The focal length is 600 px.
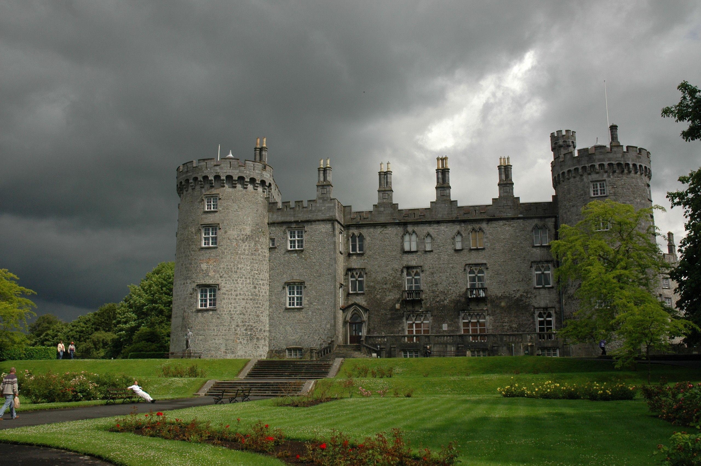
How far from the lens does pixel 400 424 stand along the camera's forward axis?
54.5 feet

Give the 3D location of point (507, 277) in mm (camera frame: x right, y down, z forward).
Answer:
(11248, 3181, 42875)

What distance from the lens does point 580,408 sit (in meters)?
19.6

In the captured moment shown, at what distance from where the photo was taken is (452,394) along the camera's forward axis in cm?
2647

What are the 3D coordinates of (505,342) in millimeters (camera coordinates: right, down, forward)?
(10024, 7051, 38750)

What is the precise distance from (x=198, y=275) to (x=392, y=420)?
27.0m

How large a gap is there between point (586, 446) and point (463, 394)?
43.3 ft

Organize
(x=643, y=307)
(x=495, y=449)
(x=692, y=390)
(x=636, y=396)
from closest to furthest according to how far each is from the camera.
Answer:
(x=495, y=449) → (x=692, y=390) → (x=636, y=396) → (x=643, y=307)

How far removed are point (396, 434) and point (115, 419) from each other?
9971 mm

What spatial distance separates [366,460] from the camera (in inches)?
448

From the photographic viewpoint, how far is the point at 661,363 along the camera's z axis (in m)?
33.4

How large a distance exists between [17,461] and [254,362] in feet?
84.1

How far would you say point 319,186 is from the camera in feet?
148

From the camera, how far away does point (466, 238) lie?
144 feet

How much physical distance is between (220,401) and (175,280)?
19.9m

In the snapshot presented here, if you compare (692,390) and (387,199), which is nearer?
(692,390)

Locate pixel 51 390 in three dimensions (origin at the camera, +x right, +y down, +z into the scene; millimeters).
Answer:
(-13267, 6989, 26594)

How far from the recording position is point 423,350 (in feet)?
130

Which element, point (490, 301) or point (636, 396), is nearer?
point (636, 396)

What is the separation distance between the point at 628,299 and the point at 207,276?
26471 millimetres

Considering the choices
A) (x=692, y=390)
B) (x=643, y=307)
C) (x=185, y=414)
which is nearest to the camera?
(x=692, y=390)

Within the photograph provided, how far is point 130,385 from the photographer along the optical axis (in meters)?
28.3

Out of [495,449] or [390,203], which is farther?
[390,203]
